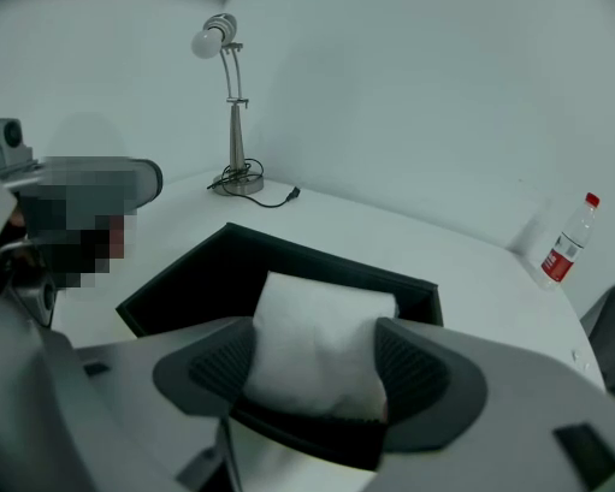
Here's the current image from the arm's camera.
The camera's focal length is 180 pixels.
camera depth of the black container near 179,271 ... 13.0 centimeters
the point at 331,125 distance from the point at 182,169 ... 55.9 centimeters
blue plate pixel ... Can't see any blue plate
